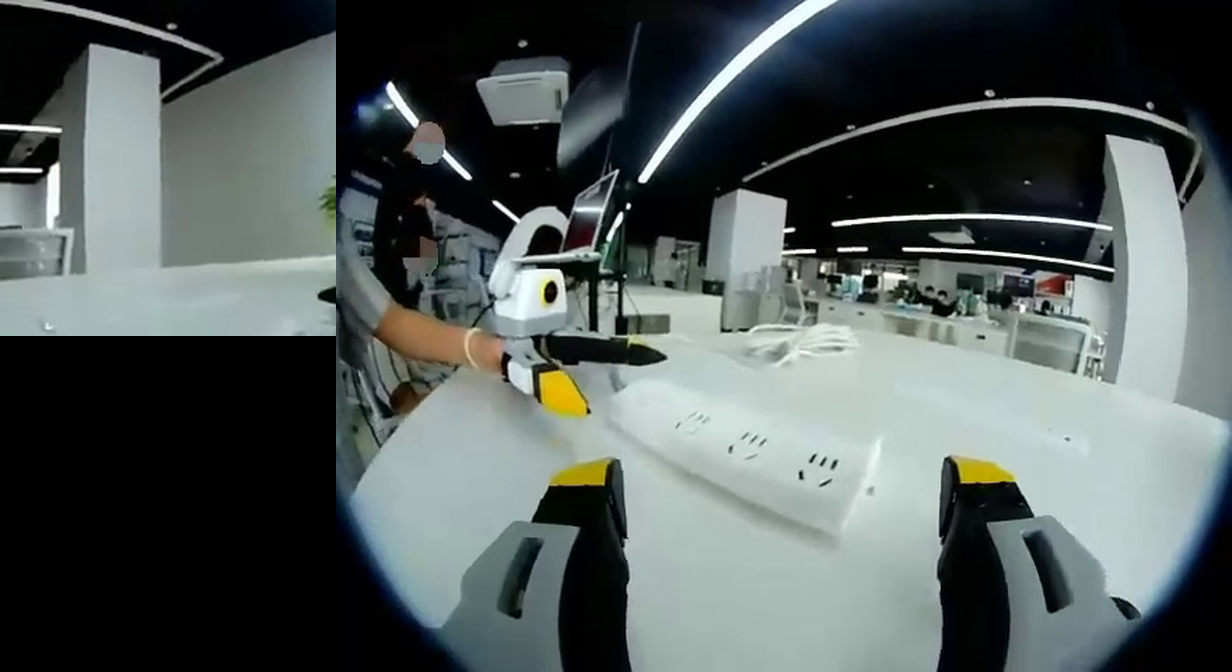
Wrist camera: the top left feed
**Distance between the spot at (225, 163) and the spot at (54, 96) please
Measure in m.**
About 2.2 m.

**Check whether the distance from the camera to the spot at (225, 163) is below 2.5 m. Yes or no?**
No.

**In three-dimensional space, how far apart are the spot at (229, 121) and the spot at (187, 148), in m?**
About 0.7 m.

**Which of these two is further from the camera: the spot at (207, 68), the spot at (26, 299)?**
The spot at (207, 68).

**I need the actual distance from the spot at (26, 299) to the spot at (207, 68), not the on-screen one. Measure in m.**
About 3.5 m.

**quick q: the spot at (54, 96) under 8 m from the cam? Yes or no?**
Yes.

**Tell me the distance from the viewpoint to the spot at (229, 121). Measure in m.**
About 3.4 m.

